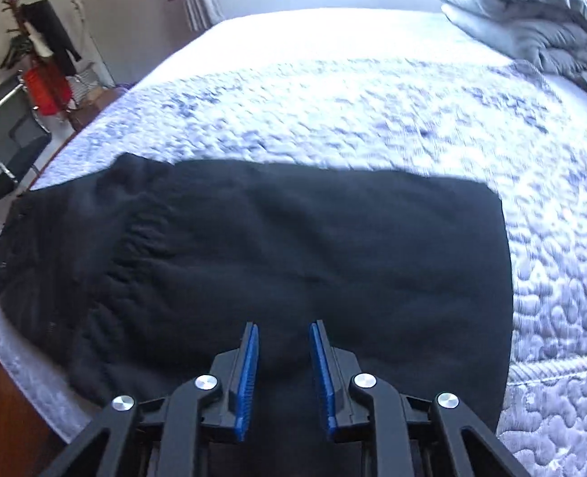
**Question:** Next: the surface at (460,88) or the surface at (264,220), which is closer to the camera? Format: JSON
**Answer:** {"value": "surface at (264,220)"}

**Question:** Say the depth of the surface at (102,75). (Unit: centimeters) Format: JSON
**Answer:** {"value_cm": 190.7}

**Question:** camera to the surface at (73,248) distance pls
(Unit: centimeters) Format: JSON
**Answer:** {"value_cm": 21.8}

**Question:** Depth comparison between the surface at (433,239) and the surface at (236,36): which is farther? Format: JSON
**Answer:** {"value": "surface at (236,36)"}

